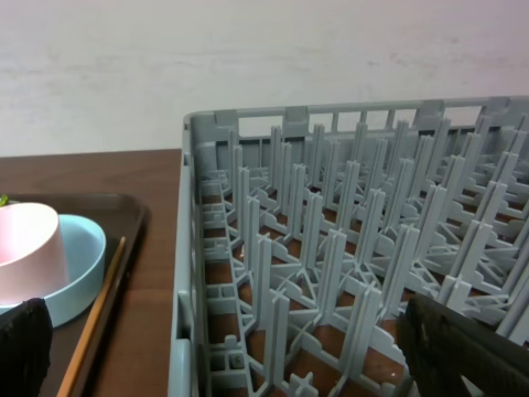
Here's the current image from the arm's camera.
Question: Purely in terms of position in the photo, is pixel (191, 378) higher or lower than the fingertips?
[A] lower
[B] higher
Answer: A

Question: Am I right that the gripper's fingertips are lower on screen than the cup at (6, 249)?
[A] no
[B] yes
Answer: B

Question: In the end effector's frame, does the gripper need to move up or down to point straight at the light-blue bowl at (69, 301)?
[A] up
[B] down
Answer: B

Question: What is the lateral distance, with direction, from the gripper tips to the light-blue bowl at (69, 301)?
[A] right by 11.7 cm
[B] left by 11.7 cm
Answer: B

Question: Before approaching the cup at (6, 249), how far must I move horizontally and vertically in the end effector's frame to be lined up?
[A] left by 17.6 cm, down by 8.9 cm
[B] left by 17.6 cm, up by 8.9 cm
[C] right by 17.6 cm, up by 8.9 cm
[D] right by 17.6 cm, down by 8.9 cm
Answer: A

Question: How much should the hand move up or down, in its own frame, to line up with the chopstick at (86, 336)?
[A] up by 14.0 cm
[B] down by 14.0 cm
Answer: B

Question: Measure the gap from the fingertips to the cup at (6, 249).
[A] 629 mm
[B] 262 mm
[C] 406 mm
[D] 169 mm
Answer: B

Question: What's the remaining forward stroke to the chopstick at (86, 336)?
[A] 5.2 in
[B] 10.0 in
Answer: A

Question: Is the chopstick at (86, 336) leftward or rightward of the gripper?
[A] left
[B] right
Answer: A

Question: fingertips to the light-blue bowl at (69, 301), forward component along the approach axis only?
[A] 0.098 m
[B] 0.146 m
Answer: B

